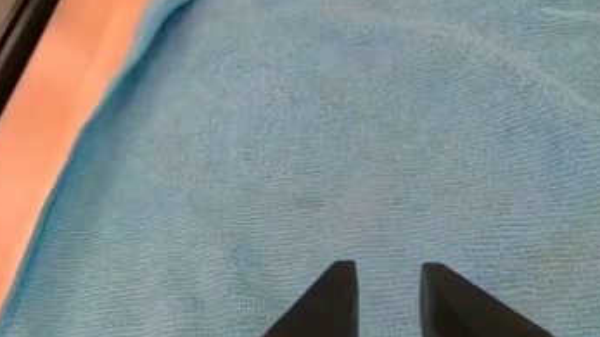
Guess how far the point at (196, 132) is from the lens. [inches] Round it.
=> about 10 inches
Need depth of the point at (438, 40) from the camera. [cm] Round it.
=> about 23 centimetres
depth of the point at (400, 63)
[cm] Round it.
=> about 23 centimetres
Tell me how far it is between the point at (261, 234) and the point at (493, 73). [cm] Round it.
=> about 11 centimetres
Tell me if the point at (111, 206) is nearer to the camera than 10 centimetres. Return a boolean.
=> false
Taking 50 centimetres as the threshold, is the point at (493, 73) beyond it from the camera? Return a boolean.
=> false
